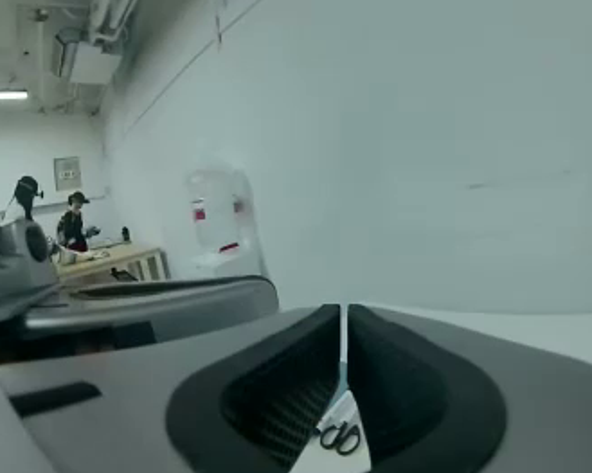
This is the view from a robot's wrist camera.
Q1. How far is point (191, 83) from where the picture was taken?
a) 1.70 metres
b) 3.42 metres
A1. a

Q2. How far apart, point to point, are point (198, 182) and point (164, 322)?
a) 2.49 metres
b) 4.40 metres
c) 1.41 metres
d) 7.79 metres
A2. c

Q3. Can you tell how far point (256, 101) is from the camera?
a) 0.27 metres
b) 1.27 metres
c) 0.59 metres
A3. b

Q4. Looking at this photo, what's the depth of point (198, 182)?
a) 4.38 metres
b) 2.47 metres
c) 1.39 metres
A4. c

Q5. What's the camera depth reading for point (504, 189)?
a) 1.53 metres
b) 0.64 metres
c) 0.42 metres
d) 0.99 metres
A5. b

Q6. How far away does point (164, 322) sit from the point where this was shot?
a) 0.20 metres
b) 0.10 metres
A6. b

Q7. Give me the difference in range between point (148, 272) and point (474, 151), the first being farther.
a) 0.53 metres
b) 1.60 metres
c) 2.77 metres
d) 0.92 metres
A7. c

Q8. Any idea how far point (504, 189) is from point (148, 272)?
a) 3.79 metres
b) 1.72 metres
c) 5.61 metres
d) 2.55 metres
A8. a

